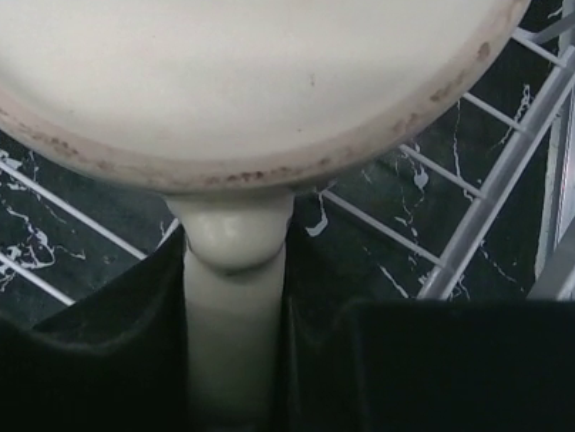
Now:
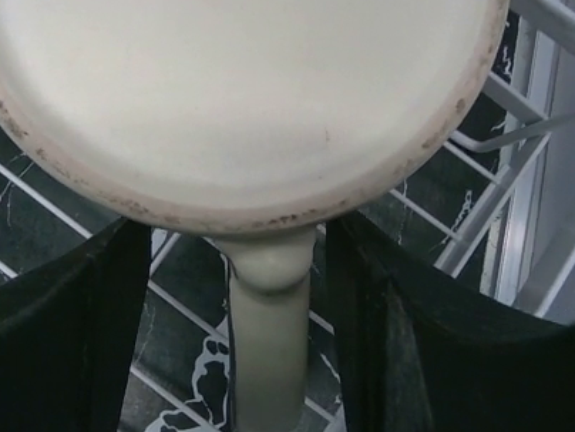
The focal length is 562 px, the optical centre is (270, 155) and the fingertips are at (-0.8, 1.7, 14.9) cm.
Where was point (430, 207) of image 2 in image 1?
[491, 99]
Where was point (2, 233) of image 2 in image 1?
[43, 167]
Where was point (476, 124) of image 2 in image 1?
[533, 13]
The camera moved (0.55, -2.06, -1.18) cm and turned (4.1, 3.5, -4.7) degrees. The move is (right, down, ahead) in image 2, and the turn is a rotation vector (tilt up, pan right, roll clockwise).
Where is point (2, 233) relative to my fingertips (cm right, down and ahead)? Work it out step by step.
Same point in image 1: (43, 167)
Lens distortion: small
With the camera's turn undone = (43, 167) rotated by (-4.1, -3.5, 4.7) degrees = (-1, 188)
Disparity in y = 188 - 233 = -45 px
Pixels from centre = 188 - 155 = 33 px
Depth = (focal length * move down - pixels from centre * move ahead) / disparity = (562 * (-2.06) - 33 * (-1.18)) / (-45) = (-1157.72 - (-38.94)) / (-45) = -1118.78 / (-45) = 24.9 cm
Right of the camera = (x - centre x) * depth / focal length = (2 - 270) * 24.9 / 562 = -11.9 cm
Down from the camera = (y - centre y) * depth / focal length = (233 - 155) * 24.9 / 562 = 3.5 cm
Offset = (right, down, depth) - fingertips = (-11.9, 3.5, 24.9) - (-0.8, 1.7, 14.9) = (-11.1, 1.8, 10.0) cm
Would the fingertips close on that exact spot? no
